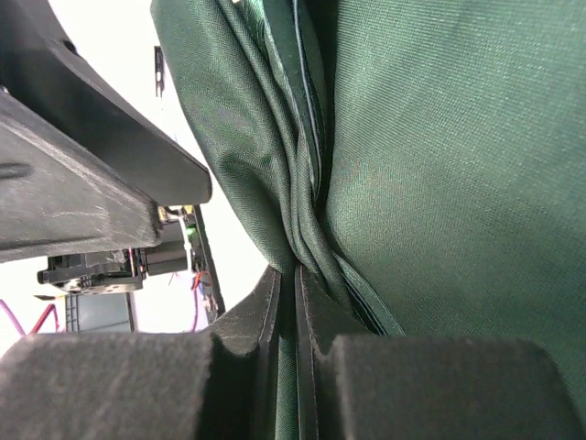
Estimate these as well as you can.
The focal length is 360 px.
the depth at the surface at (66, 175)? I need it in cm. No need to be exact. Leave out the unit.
10
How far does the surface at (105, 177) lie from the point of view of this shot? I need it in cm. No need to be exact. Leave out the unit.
10
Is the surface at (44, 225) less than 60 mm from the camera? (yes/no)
no
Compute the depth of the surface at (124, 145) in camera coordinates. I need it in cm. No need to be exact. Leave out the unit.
14
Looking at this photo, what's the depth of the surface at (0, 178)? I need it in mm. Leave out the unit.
98
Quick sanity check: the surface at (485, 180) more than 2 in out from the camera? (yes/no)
yes
